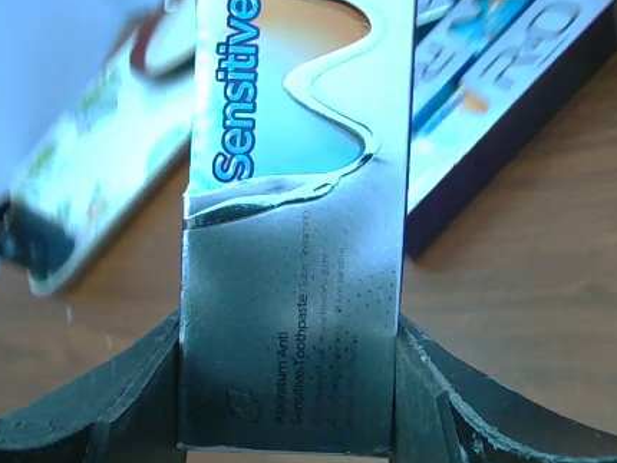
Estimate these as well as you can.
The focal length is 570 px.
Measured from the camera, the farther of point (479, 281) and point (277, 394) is point (479, 281).
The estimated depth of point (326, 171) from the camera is 121 millimetres.
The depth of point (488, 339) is 304 millimetres.
